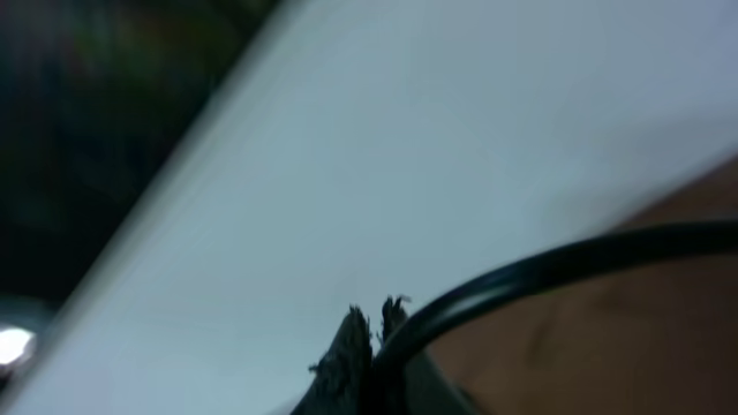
> How far off is the spot at pixel [532, 146] from whoever took this picture? Answer in meters.
0.352m
> Tell me which of the spot at pixel [535, 28] and the spot at pixel [235, 180] is more distant from the lens.
the spot at pixel [235, 180]
> Please give distance of the spot at pixel [441, 90] from the spot at pixel [235, 180]. Answer in meters.
0.217m
> How far does the camera sit from the spot at pixel [441, 90]? Answer in meters.
0.322m
> Please report the distance between the lens and the spot at pixel [452, 44]. Answer in meters.
0.300m
